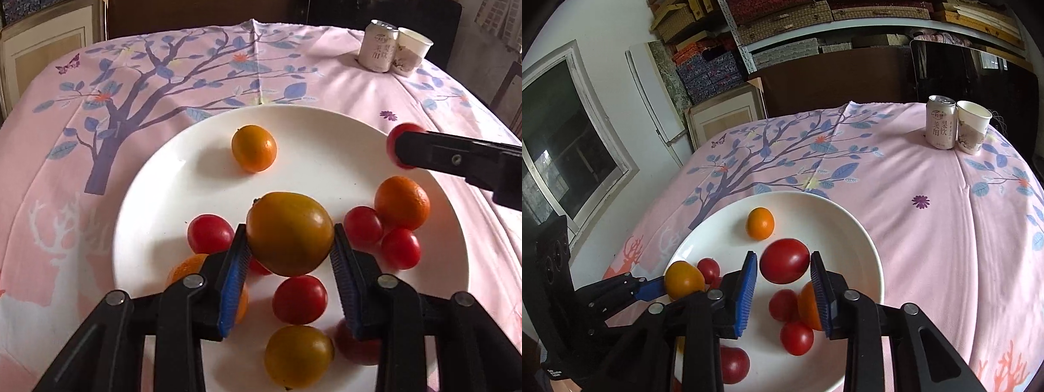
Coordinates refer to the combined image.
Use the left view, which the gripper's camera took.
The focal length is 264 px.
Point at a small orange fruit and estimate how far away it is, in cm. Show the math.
Location: (253, 154)
Edges: (243, 126), (264, 169)
Span in pixels = √((264 - 243)² + (169 - 126)²) = 48 px
Actual span ≈ 4.0 cm
Depth = focal length · actual span / span in pixels = 264 · 4.0 / 48 = 22.0 cm
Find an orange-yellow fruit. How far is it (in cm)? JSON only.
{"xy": [289, 233], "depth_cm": 9.7}
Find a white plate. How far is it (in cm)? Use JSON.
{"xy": [156, 185], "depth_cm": 17.9}
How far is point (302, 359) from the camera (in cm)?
10.1
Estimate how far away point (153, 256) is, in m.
0.153
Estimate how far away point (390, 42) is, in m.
0.410
